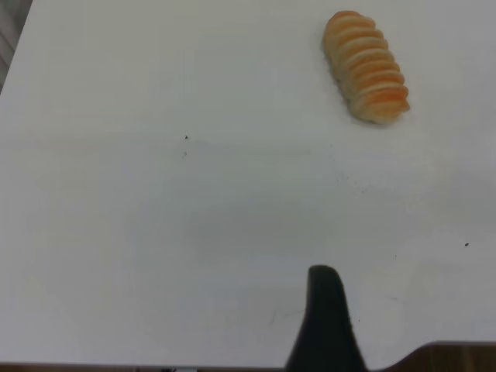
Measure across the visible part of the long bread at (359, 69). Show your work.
Actual size ~ 6.3 cm
Edges: (336, 81), (391, 54)
Apparent size = sqrt((391 - 336)**2 + (81 - 54)**2) = 61 px
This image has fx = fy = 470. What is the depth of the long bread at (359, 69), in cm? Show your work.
Depth = focal length * actual size / apparent size = 470 * 6.3 / 61 = 48.5 cm
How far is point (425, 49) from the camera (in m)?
0.557
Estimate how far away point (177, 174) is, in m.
0.480
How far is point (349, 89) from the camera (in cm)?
50.6
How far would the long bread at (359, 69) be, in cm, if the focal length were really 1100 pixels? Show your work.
Depth = focal length * actual size / apparent size = 1100 * 6.3 / 61 = 113.6 cm
